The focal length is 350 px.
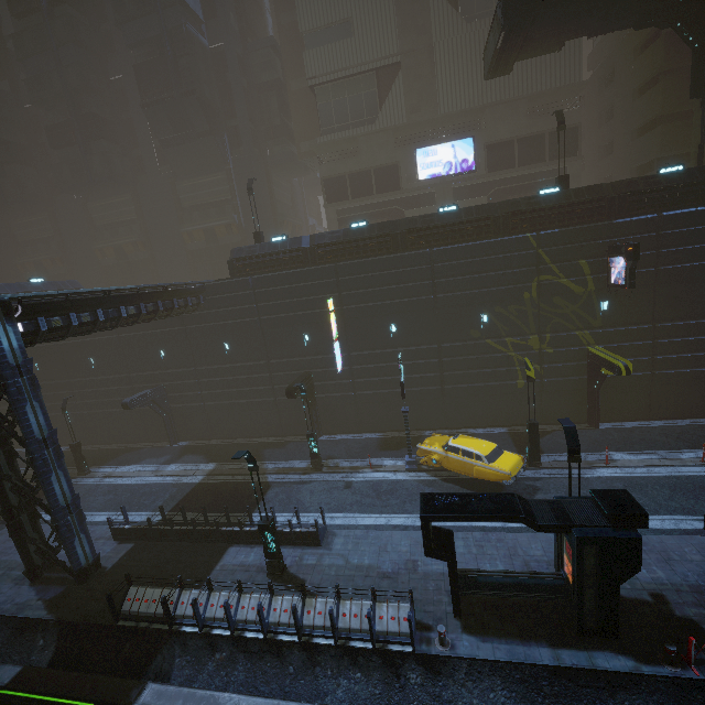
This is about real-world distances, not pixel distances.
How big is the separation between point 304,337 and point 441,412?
10.7 metres

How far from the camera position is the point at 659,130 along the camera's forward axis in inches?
1046

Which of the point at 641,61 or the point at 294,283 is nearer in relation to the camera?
the point at 294,283

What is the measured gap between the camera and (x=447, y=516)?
10.5 meters

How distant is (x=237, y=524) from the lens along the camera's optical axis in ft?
51.9

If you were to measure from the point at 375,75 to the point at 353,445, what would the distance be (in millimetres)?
34063

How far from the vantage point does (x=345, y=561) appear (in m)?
14.1

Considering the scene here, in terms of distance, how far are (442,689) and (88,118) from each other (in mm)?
51452

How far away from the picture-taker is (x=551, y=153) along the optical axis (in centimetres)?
3194

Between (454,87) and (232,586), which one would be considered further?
(454,87)

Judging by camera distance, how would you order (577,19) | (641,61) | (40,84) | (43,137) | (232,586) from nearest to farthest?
(232,586), (577,19), (641,61), (40,84), (43,137)

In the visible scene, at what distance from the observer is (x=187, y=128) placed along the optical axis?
34.9 metres

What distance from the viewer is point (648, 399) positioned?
2125 centimetres

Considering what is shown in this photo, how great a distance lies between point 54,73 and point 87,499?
41.4 meters

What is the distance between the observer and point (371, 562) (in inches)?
547

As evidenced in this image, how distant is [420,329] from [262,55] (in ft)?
118

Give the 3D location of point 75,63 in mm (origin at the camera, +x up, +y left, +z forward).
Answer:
(28250, 27066, 34438)

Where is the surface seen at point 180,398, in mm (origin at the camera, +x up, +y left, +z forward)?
(-3562, 13434, 27469)

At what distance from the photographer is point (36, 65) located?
116 ft

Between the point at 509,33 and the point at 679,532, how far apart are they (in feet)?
82.5

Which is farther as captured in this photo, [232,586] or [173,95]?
[173,95]

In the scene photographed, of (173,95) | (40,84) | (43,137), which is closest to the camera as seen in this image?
(173,95)

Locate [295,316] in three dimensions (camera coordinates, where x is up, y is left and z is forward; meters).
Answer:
(2.44, 3.87, 24.06)
